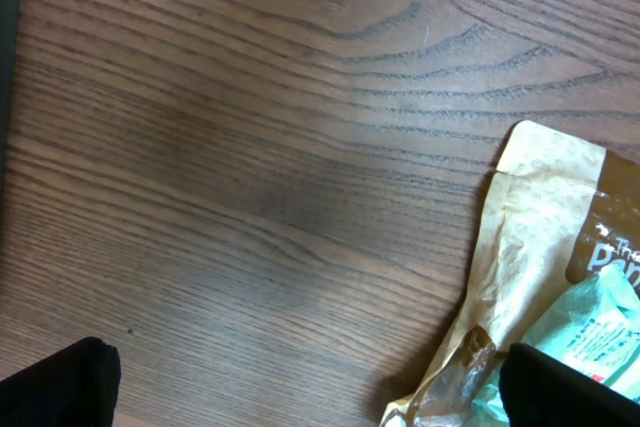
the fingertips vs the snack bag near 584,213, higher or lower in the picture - lower
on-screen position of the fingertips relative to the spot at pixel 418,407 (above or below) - above
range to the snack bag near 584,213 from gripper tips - 0.168 m
